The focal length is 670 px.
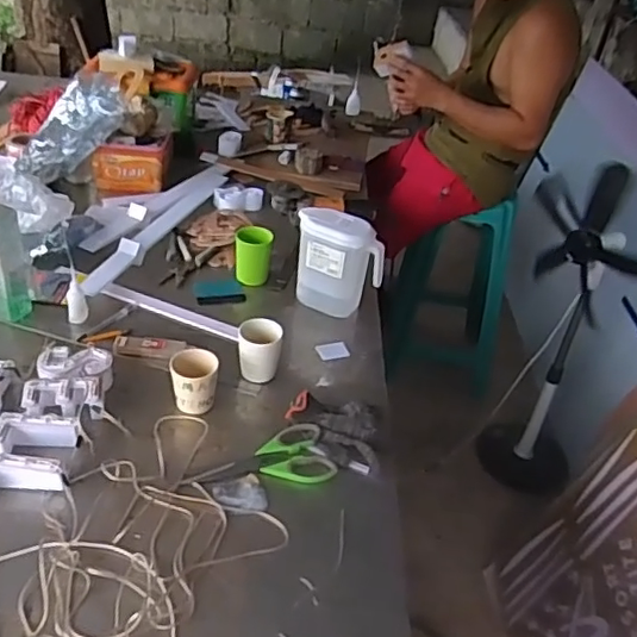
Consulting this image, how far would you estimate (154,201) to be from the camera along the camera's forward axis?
64.05 inches

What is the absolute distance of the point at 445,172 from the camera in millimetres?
1978

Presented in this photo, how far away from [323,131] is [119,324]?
1.168 metres

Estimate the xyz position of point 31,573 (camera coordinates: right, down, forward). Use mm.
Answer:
(-353, 313, 817)

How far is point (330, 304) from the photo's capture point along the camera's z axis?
1289 mm

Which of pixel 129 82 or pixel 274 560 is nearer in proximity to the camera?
pixel 274 560

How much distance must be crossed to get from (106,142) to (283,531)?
3.692 ft

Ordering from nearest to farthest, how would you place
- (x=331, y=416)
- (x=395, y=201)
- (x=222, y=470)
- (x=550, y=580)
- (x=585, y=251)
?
(x=222, y=470) → (x=331, y=416) → (x=550, y=580) → (x=585, y=251) → (x=395, y=201)

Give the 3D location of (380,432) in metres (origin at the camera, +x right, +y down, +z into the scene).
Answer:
(0.098, 0.182, 1.058)

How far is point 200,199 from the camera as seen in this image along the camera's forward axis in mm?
1663

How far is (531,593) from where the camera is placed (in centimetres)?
155.8

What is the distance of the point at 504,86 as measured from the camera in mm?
1792

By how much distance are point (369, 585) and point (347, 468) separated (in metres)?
0.191

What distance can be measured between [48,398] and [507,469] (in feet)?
4.963

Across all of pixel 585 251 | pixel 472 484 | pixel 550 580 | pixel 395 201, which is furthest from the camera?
pixel 395 201

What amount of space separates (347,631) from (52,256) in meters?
0.924

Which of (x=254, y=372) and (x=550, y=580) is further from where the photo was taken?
(x=550, y=580)

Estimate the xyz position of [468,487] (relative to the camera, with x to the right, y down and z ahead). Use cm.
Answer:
(42.9, 48.3, 190.3)

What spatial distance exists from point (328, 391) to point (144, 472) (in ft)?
1.135

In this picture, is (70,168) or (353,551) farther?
(70,168)

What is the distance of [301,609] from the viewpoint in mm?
820

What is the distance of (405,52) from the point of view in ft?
5.570

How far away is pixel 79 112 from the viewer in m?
1.526
